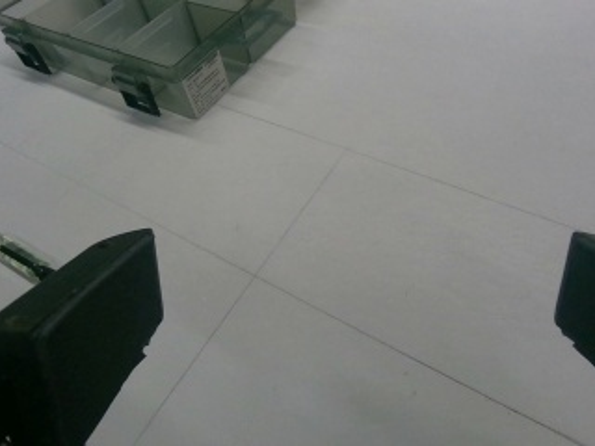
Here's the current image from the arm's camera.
the box near <149, 47> ↔ the tube near <13, 253> distance ... 6in.
the tube near <13, 253> depth ... 9in.
the box near <149, 47> camera distance ... 10in.
the point at <480, 253> depth value ... 7in.
nearer of the point at <376, 75> and the point at <594, 160> ... The point at <594, 160>.
the point at <318, 329> z-depth ... 7in.
the point at <370, 311>/the point at <60, 203> closer to camera ... The point at <370, 311>.
measured depth of the point at <285, 331> ... 7in.
